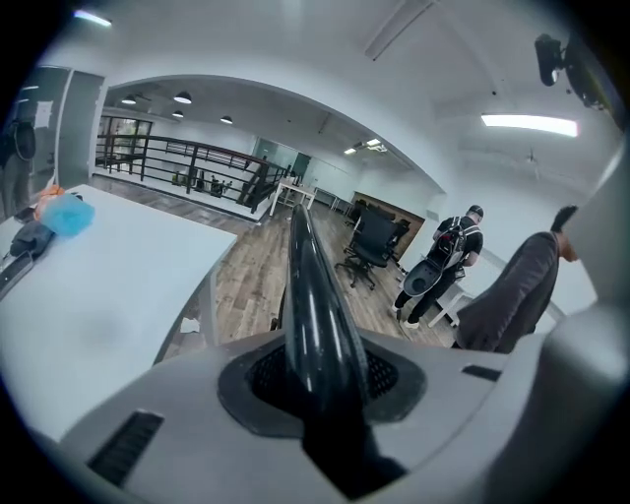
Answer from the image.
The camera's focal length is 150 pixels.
farther item, the spot at pixel (275, 233) vs the spot at pixel (331, 233) - The spot at pixel (331, 233)
viewer distance to the spot at pixel (367, 300) - 188 centimetres
the spot at pixel (426, 326) depth (from camera) - 189 centimetres
nearer of the spot at pixel (199, 247) and the spot at pixel (362, 275) - The spot at pixel (199, 247)
estimated depth of the spot at pixel (376, 248) - 225 centimetres
